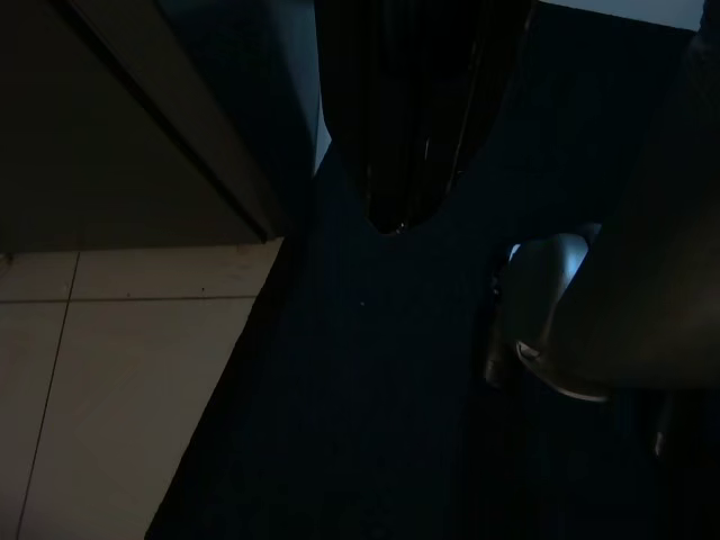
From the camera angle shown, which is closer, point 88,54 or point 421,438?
point 88,54

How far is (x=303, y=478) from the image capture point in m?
0.64

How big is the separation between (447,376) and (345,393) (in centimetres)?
15.0

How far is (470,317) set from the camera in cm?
66.6

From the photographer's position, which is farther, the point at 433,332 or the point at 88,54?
the point at 433,332

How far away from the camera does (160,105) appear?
0.42 metres

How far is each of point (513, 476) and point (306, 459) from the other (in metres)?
0.28

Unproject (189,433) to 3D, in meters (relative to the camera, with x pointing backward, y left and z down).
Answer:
(-0.695, 0.264, 0.237)

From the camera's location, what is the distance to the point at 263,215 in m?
0.68

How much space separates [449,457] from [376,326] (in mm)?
211

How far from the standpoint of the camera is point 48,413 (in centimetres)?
75.7

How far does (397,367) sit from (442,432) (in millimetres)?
110

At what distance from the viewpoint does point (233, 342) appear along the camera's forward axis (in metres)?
0.73

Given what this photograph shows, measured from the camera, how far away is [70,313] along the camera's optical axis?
814 millimetres

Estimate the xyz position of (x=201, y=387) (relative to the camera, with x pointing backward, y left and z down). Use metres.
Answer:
(-0.715, 0.251, 0.170)

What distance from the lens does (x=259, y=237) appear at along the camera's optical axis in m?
0.76

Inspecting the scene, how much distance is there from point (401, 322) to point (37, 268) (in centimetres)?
70.2

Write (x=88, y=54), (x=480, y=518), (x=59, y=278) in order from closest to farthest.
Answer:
1. (x=88, y=54)
2. (x=480, y=518)
3. (x=59, y=278)

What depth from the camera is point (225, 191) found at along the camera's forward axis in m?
0.61

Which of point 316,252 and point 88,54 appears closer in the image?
point 88,54

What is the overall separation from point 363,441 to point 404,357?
133 mm

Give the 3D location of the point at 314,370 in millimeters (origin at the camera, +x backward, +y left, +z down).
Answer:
(-682, 69, 136)

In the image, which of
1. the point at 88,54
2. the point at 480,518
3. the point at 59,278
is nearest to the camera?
the point at 88,54
